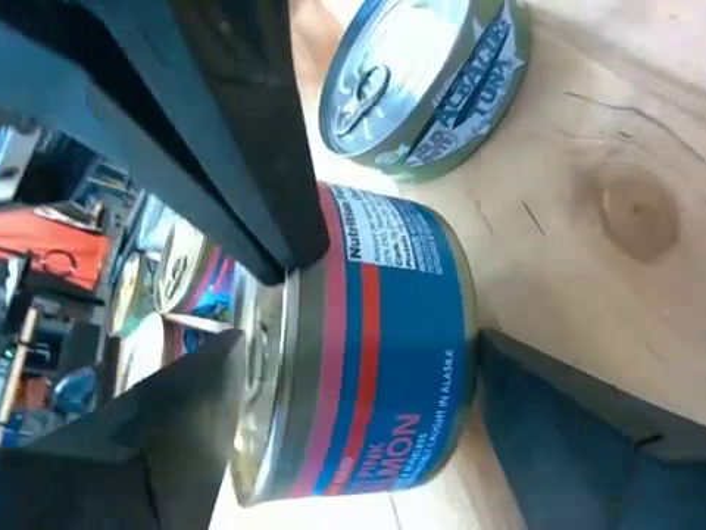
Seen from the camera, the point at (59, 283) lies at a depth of 406.1 cm.
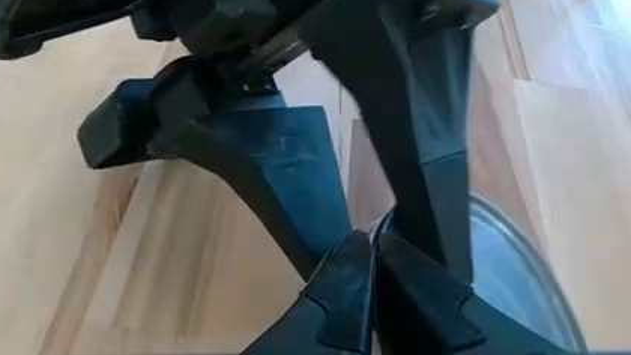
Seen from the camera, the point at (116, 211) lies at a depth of 19.7 cm.
